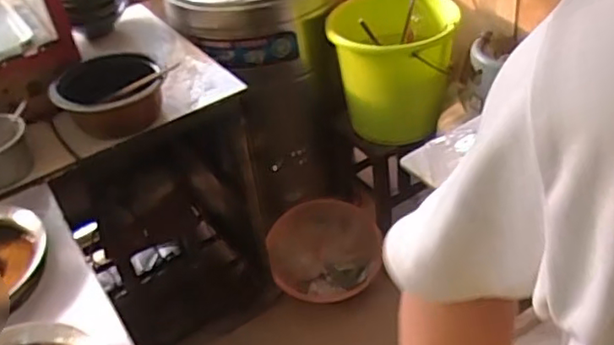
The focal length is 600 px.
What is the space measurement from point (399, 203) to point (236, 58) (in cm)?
66.8

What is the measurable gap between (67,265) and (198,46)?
29.40 inches

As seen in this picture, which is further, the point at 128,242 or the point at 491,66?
the point at 128,242

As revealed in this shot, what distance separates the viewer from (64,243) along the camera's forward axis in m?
1.09

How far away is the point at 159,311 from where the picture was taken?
70.08 inches

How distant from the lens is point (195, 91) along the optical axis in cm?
138.0

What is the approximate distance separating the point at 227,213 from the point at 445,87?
0.72 m

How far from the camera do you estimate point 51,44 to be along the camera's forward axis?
133.5cm

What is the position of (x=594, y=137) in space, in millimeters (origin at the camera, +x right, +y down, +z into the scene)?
(101, -12, 213)

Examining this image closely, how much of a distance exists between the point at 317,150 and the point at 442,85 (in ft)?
1.44

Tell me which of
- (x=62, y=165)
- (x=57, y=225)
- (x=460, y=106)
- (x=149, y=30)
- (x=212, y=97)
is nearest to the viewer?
(x=57, y=225)

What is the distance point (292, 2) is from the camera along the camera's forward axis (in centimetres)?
155.8

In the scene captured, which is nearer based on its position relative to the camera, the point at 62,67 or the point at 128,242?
the point at 62,67

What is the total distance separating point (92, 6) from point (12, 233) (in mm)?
792

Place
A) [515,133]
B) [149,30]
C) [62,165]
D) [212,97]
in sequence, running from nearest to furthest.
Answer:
[515,133] < [62,165] < [212,97] < [149,30]

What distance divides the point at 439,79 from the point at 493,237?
49.02 inches

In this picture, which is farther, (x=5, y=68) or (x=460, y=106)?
(x=460, y=106)

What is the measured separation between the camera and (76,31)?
1635 millimetres

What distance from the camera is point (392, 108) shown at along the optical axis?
64.79 inches

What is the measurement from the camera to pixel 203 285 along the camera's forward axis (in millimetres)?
1816

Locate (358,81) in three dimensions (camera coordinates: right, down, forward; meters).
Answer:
(0.134, -0.236, 1.562)

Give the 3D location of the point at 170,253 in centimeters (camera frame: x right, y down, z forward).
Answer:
(-46.8, 27.6, 205.9)

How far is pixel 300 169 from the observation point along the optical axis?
1818 mm
